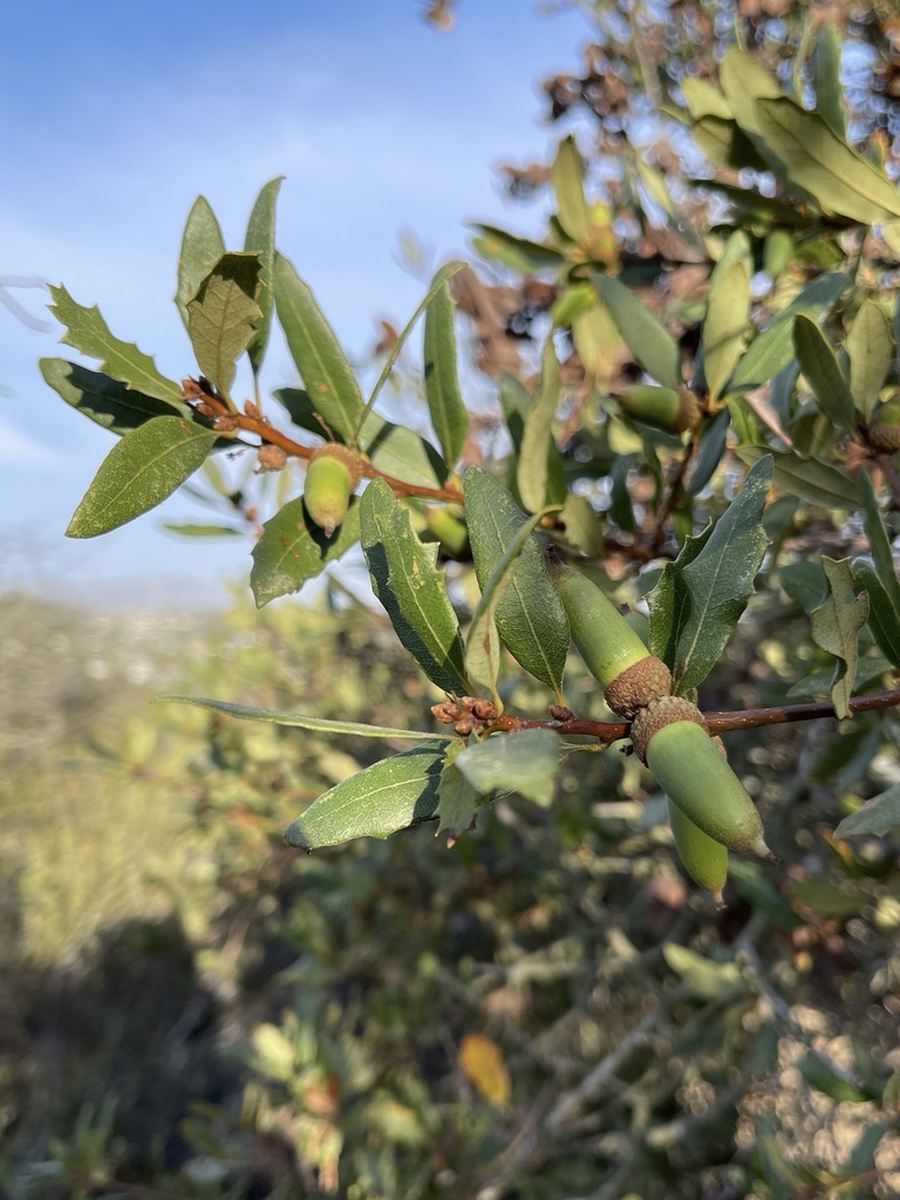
I need the length of the glossy dark green leaf at (x=709, y=586).
34 mm.
the depth at the acorn cluster?
133 mm.
Along its longest axis, how long is the acorn cluster?
50 mm.
depth from camera for the green acorn at (x=697, y=774)
128 mm.
how long the green acorn at (x=697, y=774) in real life
23 mm.
The spiny-edged leaf at (x=300, y=720) — real length?
39 mm.
What gripper opening do I need for the glossy dark green leaf at (x=709, y=586)?
12 mm.
